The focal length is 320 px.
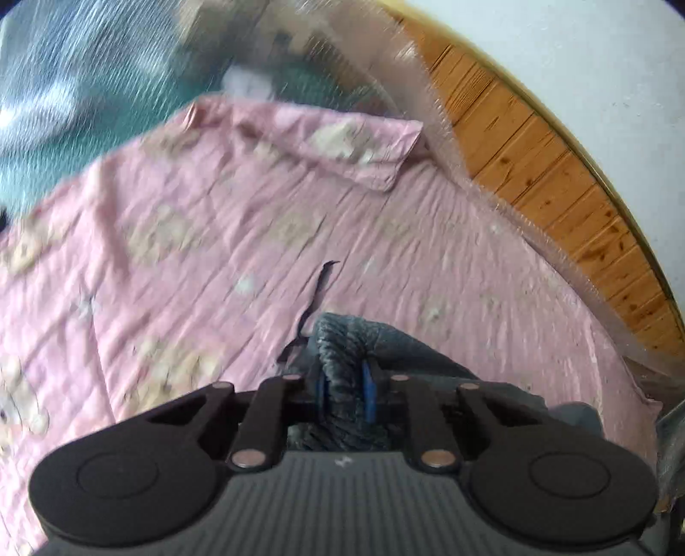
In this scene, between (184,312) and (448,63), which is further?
(448,63)

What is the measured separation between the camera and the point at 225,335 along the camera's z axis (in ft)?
0.693

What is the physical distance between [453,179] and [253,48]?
39.1cm

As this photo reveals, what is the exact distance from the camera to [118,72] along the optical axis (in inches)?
9.71

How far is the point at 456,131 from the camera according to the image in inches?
18.59

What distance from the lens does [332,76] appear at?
0.416 m

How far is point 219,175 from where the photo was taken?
28.3 cm

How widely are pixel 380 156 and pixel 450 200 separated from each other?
0.147 m

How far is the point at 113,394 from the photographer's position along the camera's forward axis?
152mm

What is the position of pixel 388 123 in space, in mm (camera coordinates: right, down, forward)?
(67, -259, 434)

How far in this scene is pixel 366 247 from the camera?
1.088ft

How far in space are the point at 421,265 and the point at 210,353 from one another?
25.3 cm

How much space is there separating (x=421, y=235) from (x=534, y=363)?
0.792ft

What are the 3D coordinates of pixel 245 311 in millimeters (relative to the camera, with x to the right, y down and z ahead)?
(-73, 13, 229)

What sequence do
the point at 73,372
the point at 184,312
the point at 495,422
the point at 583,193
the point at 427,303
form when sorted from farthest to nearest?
1. the point at 583,193
2. the point at 427,303
3. the point at 184,312
4. the point at 73,372
5. the point at 495,422

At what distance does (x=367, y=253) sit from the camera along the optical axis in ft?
1.073

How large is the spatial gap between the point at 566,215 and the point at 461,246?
28.0 cm

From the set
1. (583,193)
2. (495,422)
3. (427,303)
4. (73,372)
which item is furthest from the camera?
(583,193)

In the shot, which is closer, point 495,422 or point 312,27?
point 495,422

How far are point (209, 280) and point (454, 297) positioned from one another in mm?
270

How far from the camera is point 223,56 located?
33.9cm

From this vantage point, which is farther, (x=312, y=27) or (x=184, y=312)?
(x=312, y=27)

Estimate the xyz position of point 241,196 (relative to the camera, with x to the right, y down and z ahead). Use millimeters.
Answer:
(-97, -93, 284)
